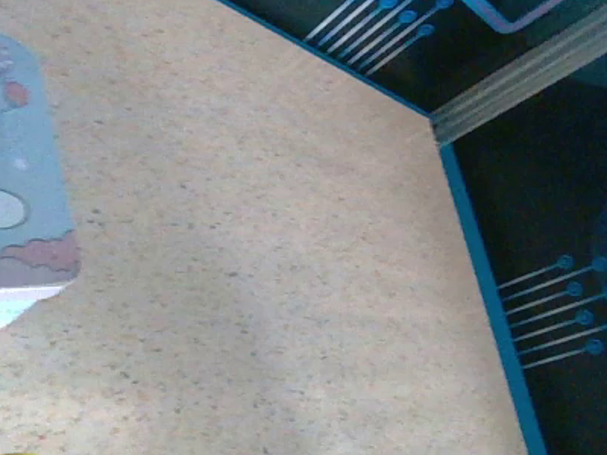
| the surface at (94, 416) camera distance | 322 mm |
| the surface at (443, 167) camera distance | 799 mm |
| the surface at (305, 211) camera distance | 536 mm |
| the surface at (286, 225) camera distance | 508 mm |
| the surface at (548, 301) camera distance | 731 mm |
